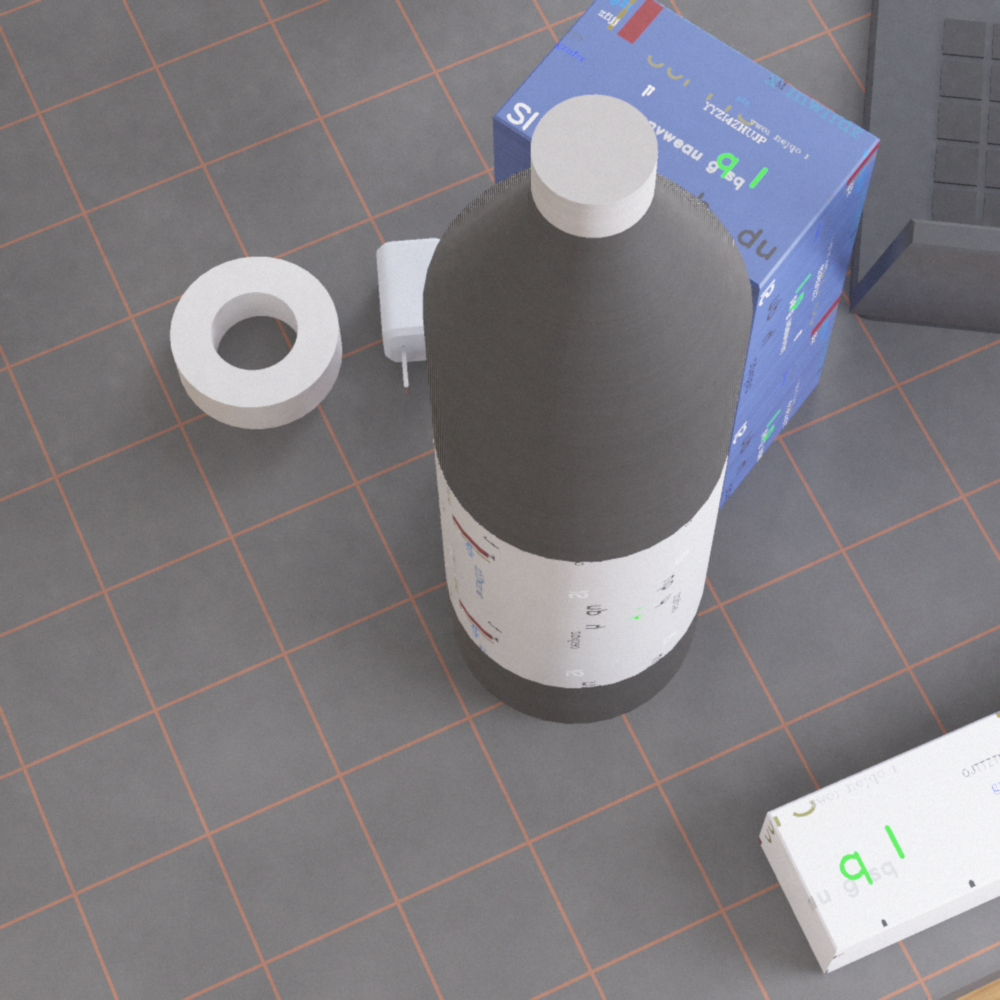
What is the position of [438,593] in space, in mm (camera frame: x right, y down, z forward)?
(-22, 33, 856)

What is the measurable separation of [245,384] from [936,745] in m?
0.276

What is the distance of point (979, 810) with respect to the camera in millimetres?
786

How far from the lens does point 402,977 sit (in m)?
0.804

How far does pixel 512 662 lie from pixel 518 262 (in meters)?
0.227

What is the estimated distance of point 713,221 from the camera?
0.636 metres

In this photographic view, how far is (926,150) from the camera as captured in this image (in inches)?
35.85

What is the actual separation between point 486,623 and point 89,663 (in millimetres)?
159

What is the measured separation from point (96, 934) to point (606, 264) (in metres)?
0.344

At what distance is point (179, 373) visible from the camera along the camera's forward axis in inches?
34.67

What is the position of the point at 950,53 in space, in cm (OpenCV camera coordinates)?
(17.4, -17.2, 92.6)

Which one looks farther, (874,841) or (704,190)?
(874,841)

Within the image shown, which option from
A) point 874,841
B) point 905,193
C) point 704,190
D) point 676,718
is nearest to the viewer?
point 704,190

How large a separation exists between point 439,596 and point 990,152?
0.887ft

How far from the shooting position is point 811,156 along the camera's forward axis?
0.725m

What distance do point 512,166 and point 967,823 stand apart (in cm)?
25.9

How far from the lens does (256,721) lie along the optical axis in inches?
33.03

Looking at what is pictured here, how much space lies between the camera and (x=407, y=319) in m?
0.870

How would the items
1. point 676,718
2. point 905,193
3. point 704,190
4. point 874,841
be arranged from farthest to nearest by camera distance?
point 905,193, point 676,718, point 874,841, point 704,190

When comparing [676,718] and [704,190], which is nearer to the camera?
[704,190]

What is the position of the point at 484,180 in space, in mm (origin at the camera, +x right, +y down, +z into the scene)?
(-6, -123, 922)

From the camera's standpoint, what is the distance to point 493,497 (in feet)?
2.201
